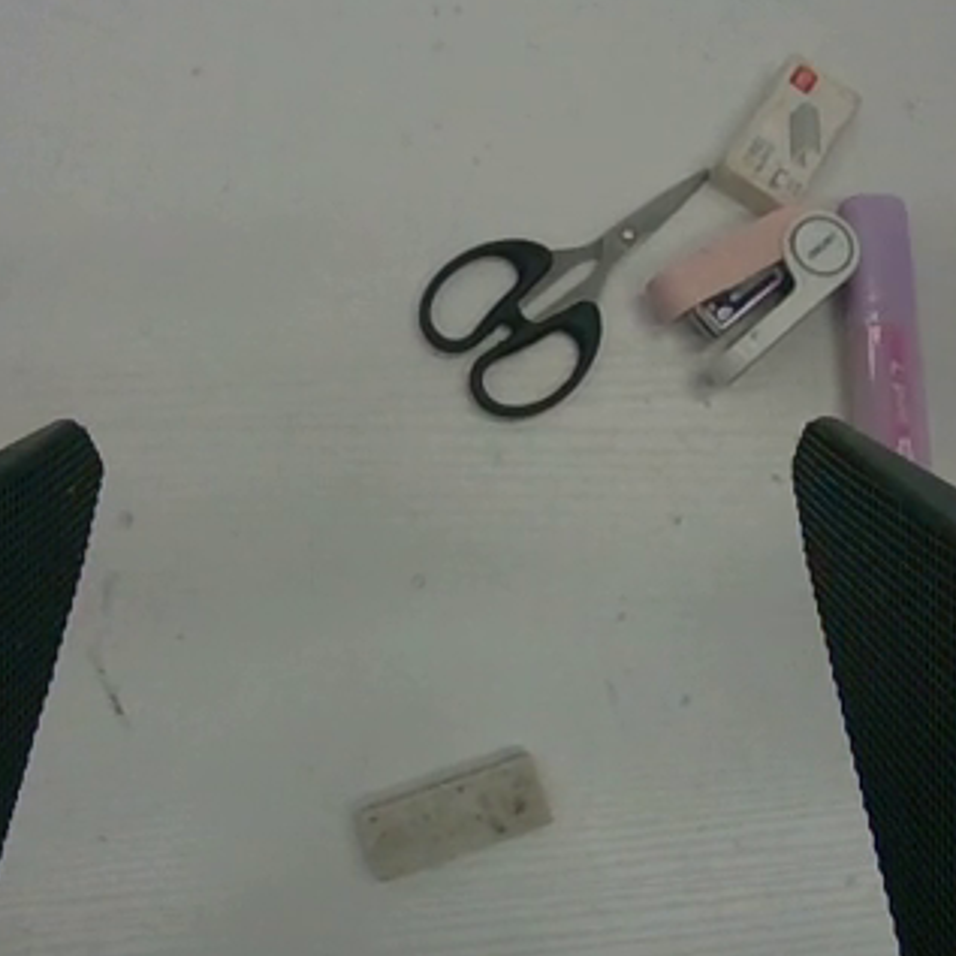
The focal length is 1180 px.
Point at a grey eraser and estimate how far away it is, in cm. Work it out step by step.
Location: (438, 818)
Endpoints: (363, 846), (538, 781)
Span in the image = sqrt((538 - 363)**2 + (846 - 781)**2) = 187 px
True span ~ 5.4 cm
Distance from the camera = focal length * true span / span in the image = 1180 * 5.4 / 187 = 34.1 cm
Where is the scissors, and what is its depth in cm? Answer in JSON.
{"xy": [541, 263], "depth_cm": 39.6}
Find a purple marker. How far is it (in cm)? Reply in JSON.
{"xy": [882, 300], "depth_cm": 39.3}
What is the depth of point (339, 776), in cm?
35.1
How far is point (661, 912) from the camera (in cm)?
34.9
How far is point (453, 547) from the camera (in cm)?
37.2
